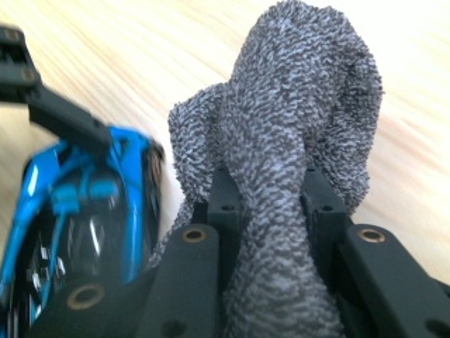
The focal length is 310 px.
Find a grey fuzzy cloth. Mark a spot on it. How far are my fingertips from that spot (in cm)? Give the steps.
Where the fingertips would meet: pixel (261, 192), depth ≈ 11.2 cm
Grey fuzzy cloth: pixel (291, 127), depth ≈ 7.6 cm
Ahead = object depth - fingertip depth = 7.6 - 11.2 = -3.6 cm
Right of the fingertips ≈ 0.5 cm
Down from the fingertips ≈ -1.9 cm
Distance = sqrt(ahead^2 + right^2 + down^2) = sqrt((-3.6)^2 + 0.5^2 + (-1.9)^2) = 4.1 cm
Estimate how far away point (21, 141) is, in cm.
19.7
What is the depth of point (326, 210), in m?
0.070
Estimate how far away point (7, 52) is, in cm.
14.1
